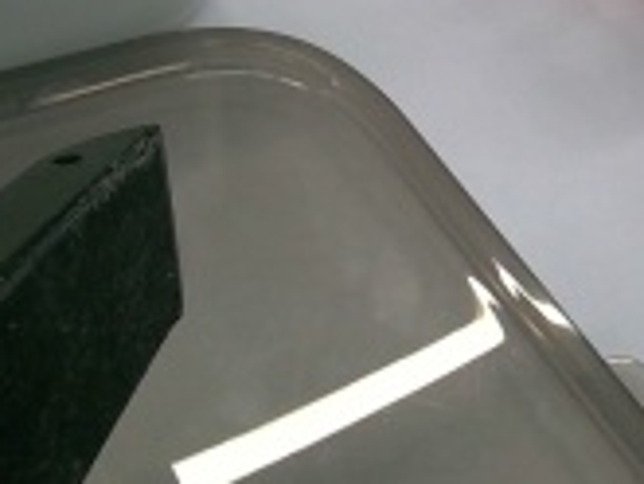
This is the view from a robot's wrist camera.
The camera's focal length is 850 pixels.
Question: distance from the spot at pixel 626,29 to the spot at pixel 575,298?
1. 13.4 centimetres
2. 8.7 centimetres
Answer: 2.

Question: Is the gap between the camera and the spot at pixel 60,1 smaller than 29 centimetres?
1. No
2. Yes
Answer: 2.

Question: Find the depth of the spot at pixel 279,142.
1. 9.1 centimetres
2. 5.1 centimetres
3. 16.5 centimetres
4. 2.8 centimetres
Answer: 3.

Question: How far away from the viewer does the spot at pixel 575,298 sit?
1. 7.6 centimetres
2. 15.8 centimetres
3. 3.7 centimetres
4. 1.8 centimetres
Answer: 2.

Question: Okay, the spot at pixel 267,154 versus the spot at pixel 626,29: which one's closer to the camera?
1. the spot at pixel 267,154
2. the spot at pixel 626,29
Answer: 1.

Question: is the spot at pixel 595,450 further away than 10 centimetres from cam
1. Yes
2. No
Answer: 1.

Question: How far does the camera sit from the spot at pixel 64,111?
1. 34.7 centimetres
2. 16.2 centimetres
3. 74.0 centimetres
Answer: 2.

